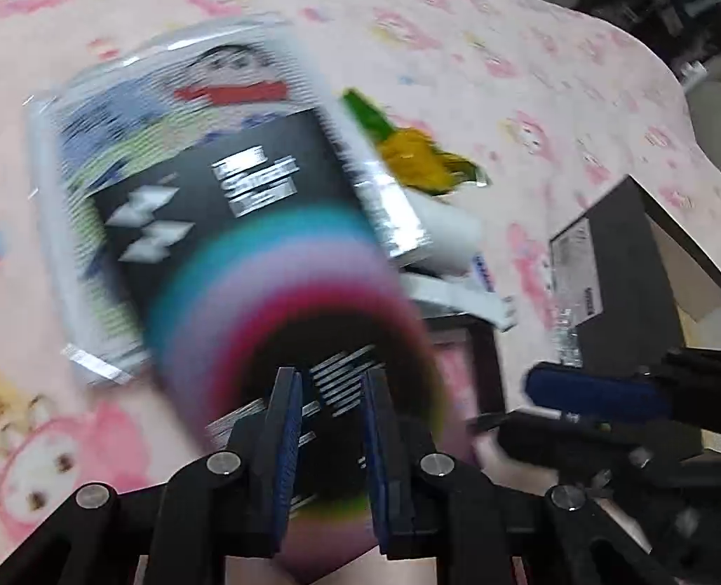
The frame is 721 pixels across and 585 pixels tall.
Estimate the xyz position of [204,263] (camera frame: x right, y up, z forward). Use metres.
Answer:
(-0.056, 0.010, 0.147)

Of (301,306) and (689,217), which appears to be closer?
(301,306)

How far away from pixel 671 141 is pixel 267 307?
0.99m

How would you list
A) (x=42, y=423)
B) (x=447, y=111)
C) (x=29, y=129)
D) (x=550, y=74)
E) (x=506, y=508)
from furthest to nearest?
(x=550, y=74) > (x=447, y=111) > (x=29, y=129) > (x=42, y=423) > (x=506, y=508)

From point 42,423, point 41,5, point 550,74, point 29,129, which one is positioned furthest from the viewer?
point 550,74

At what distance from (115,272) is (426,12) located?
557mm

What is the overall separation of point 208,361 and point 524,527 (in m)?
0.12

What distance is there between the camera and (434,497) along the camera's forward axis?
7.3cm

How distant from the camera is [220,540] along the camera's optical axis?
62mm

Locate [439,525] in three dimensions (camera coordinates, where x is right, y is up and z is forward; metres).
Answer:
(0.014, -0.041, 0.067)

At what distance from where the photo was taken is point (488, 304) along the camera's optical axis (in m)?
0.25

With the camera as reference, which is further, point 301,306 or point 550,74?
point 550,74

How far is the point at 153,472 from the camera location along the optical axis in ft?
0.48

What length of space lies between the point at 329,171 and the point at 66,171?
0.13 m

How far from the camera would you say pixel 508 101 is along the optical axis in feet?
1.53

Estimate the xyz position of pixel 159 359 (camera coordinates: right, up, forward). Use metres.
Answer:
(-0.071, -0.025, 0.141)

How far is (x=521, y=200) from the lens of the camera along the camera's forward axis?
368 mm

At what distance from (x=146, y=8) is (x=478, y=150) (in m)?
0.31

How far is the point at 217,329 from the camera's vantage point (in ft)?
0.48

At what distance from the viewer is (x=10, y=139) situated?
16.3cm

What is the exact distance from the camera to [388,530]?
66 millimetres

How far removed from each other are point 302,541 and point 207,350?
85 mm

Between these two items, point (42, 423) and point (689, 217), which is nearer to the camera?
point (42, 423)
